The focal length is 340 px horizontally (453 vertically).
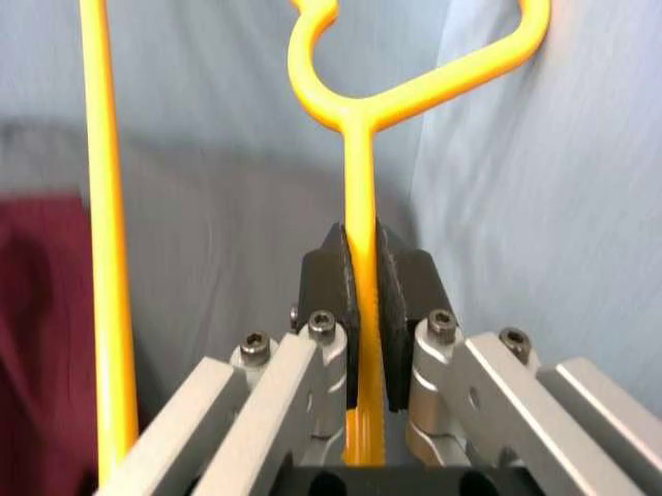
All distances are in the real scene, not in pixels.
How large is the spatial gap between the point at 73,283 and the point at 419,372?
285 millimetres

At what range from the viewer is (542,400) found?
0.204 ft

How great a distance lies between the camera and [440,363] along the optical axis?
0.274ft

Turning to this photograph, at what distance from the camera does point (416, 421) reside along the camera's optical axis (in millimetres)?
93

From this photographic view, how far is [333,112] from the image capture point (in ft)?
0.452

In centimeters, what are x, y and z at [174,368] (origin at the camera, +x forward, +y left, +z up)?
(24.0, 11.1, -6.4)

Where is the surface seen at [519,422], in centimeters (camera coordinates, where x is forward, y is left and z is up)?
(6.1, -3.5, -2.4)

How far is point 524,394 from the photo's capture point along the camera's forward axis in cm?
6.4

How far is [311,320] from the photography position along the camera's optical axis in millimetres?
89

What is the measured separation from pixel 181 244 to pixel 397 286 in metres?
0.240

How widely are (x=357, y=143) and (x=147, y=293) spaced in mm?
211

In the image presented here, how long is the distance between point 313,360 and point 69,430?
0.735 ft

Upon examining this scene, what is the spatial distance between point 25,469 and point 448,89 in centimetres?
28.6

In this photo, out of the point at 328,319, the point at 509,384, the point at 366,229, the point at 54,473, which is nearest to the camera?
the point at 509,384

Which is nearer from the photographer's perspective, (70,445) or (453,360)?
(453,360)

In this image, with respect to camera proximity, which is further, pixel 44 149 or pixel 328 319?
pixel 44 149

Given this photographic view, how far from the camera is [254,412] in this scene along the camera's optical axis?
64 mm

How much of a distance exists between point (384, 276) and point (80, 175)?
12.66 inches

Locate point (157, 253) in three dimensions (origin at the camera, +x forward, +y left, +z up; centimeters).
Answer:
(28.2, 14.4, -0.2)

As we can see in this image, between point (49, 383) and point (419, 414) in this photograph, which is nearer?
point (419, 414)

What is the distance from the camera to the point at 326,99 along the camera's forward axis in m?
0.139

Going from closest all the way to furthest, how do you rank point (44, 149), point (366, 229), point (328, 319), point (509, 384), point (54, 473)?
point (509, 384) → point (328, 319) → point (366, 229) → point (54, 473) → point (44, 149)

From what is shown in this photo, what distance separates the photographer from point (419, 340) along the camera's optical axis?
0.087 m
